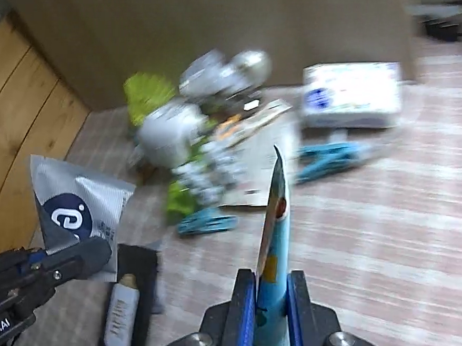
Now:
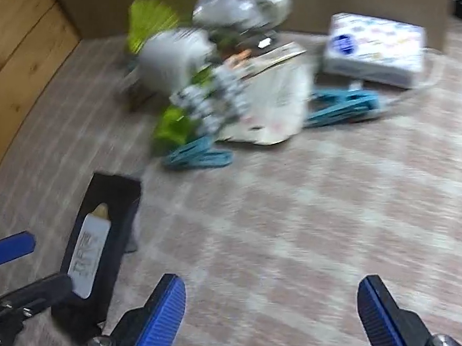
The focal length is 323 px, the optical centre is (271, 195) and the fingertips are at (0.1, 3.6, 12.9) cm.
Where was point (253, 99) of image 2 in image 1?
[246, 165]
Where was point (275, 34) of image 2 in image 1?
[261, 93]
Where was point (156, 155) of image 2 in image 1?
[170, 225]
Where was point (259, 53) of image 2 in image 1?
[247, 115]
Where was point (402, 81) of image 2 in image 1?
[380, 123]
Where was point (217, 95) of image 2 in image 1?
[211, 169]
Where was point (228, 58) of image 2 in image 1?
[220, 125]
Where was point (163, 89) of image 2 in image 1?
[164, 165]
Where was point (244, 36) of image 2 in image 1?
[231, 101]
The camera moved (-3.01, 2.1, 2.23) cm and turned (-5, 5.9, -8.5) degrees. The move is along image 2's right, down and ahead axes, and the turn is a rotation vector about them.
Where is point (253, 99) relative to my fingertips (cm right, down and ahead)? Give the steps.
In image 1: (246, 165)
Lens distortion: small
With the camera's turn undone = (246, 165) rotated by (5, -5.9, 8.5) degrees = (219, 130)
Shift in x = 219 - 253 = -34 px
Pixels from centre = 219 - 271 = -52 px
Depth = (focal length · move right - pixels from centre · move ahead) / shift = (323 · (-3.01) - (-52) · 2.23) / (-34) = (-972.23 - (-115.96)) / (-34) = -856.27 / (-34) = 25.2 cm
Right of the camera ≈ -1.4 cm
Down from the camera ≈ -7.7 cm
Offset = (right, down, depth) - fingertips = (-1.4, -7.7, 25.2) - (0.1, 3.6, 12.9) = (-1.5, -11.3, 12.3) cm
Between the fingers? no
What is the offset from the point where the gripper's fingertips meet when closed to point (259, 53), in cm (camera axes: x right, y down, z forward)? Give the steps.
In image 1: (247, 115)
Lens distortion: large, but it mostly cancels out here
With the camera's turn undone = (247, 115) rotated by (5, -5.9, 8.5) degrees = (227, 78)
Shift in x = 227 - 259 = -32 px
Pixels from centre = 227 - 271 = -44 px
Depth = (focal length · move right - pixels from centre · move ahead) / shift = (323 · (-3.01) - (-44) · 2.23) / (-32) = (-972.23 - (-98.12)) / (-32) = -874.11 / (-32) = 27.3 cm
Right of the camera ≈ -1.1 cm
Down from the camera ≈ -12.9 cm
Offset = (right, down, depth) - fingertips = (-1.1, -12.9, 27.3) - (0.1, 3.6, 12.9) = (-1.2, -16.5, 14.4) cm
Between the fingers? no
